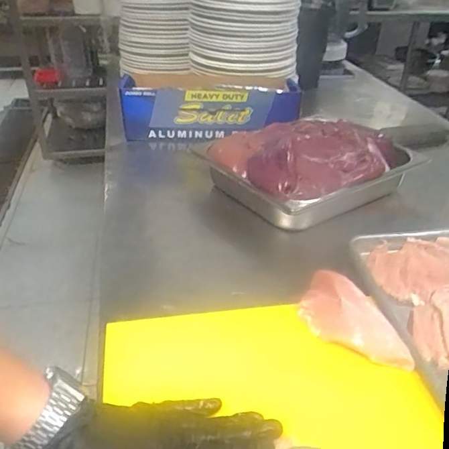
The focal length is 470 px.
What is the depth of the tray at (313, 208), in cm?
77.7
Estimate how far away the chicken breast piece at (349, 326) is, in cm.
49.1
